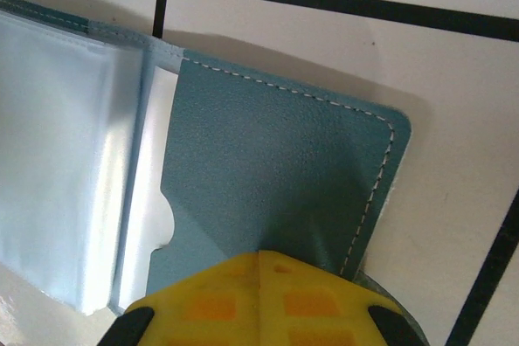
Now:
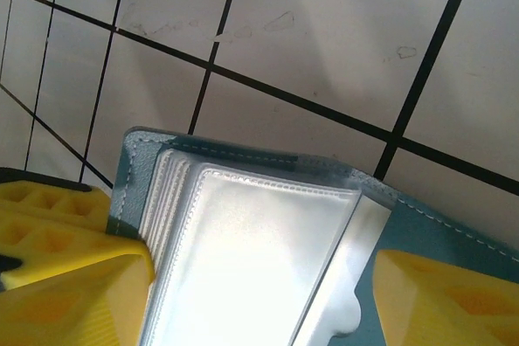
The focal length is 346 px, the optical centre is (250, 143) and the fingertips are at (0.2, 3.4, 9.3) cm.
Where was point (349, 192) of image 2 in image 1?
[101, 45]
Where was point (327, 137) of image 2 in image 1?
out of view
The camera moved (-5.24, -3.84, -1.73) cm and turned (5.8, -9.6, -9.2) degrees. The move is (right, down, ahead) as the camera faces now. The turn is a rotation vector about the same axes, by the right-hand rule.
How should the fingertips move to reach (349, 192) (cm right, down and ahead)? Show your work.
In image 1: (101, 45)
Lens distortion: small
Without the rotation = (101, 45) rotated by (-5.8, 9.6, 9.2) degrees = (181, 70)
Disparity in x = 181 - 349 = -168 px
Pixels from centre = 181 - 250 = -69 px
Depth = (focal length * move right - pixels from centre * move ahead) / disparity = (346 * (-5.24) - (-69) * (-1.73)) / (-168) = (-1813.04 - 119.37) / (-168) = -1932.41 / (-168) = 11.5 cm
Right of the camera = (x - centre x) * depth / focal length = (349 - 250) * 11.5 / 346 = 3.3 cm
Down from the camera = (y - centre y) * depth / focal length = (192 - 143) * 11.5 / 346 = 1.6 cm
From the fingertips = (right, down, depth) - fingertips = (3.3, 1.6, 11.5) - (0.2, 3.4, 9.3) = (3.1, -1.8, 2.2) cm
Would the fingertips close on that exact spot? no
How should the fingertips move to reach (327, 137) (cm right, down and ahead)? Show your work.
In image 1: out of view, so can't triangulate
Depth: about 14.0 cm
Right of the camera = (x - centre x) * depth / focal length = (327 - 250) * 14.0 / 346 = 3.1 cm
Down from the camera = (y - centre y) * depth / focal length = (137 - 143) * 14.0 / 346 = -0.2 cm
From the fingertips = (right, down, depth) - fingertips = (3.1, -0.2, 14.0) - (0.2, 3.4, 9.3) = (2.9, -3.6, 4.7) cm
Would the fingertips close on that exact spot? no
